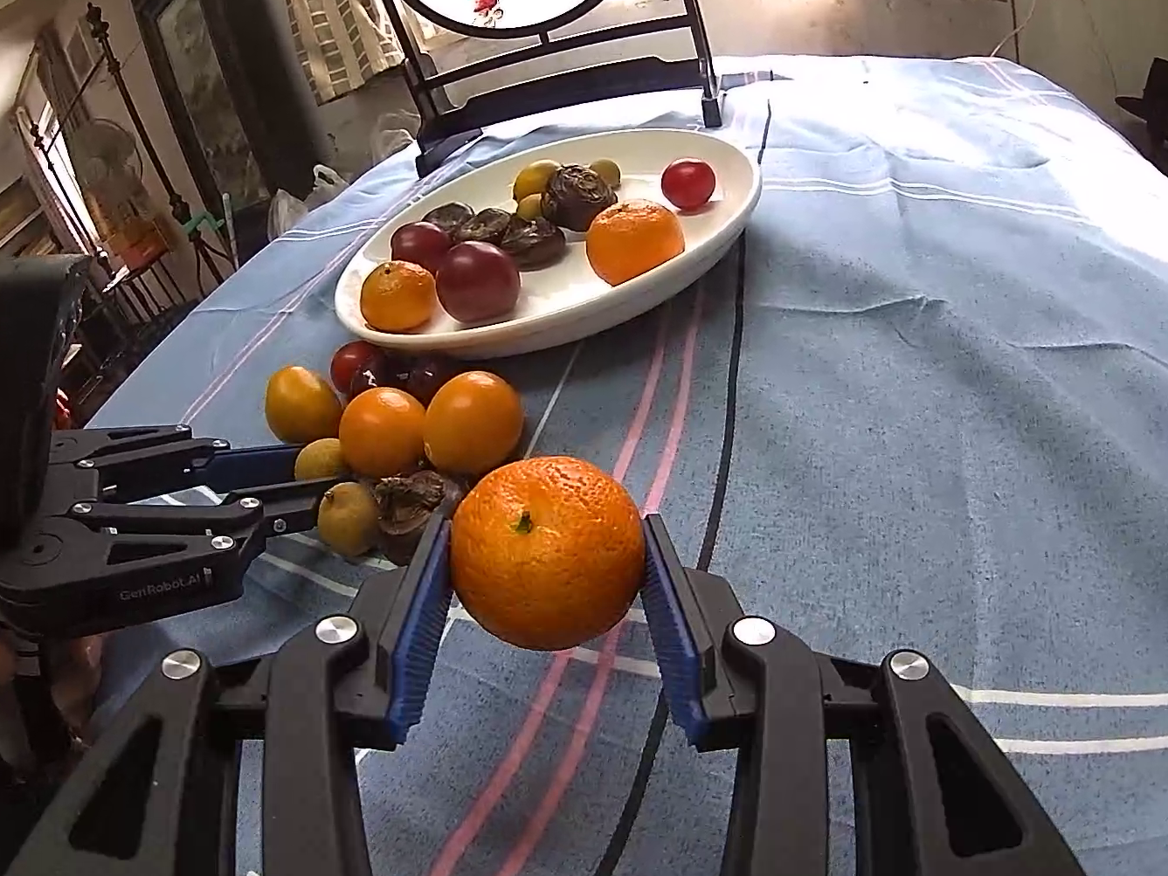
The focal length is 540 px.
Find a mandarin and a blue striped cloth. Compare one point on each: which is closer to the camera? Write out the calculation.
Mandarin: at (546, 548), depth: about 10.2 cm
Blue striped cloth: at (936, 410), depth: about 15.3 cm
Compare the depths: 10.2 < 15.3
Closer: mandarin
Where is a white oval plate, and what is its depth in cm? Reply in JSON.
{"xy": [729, 227], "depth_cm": 21.5}
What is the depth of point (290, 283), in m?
0.447
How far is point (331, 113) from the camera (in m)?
1.468
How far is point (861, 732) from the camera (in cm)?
6.0
